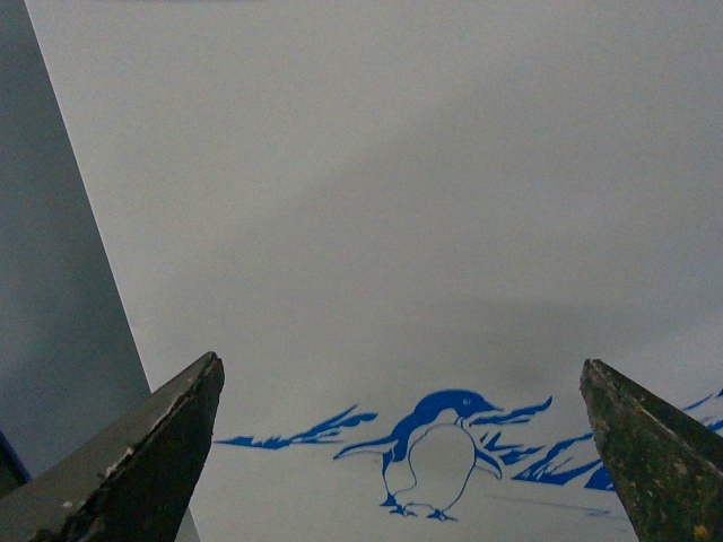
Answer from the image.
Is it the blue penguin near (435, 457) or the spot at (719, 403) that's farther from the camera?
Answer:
The farther one is the blue penguin near (435, 457).
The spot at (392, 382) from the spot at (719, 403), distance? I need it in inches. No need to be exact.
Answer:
That's roughly 6 inches.
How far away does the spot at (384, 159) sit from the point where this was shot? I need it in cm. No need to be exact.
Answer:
I'd say 18 centimetres.
